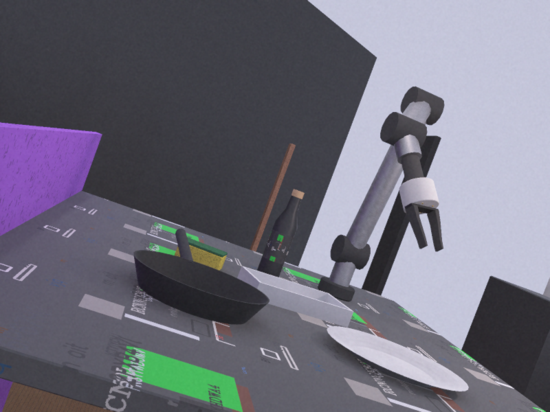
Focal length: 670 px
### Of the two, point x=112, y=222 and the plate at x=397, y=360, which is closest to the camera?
plate at x=397, y=360

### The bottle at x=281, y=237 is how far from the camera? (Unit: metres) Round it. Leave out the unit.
1.7

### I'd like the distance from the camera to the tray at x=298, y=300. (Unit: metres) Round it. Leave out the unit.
1.4

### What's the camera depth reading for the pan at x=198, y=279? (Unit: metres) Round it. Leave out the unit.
1.2

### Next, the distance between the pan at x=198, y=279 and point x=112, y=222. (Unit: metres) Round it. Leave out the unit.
0.5

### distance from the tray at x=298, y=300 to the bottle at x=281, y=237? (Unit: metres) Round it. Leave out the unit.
0.4

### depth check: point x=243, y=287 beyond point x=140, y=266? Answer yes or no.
Yes.

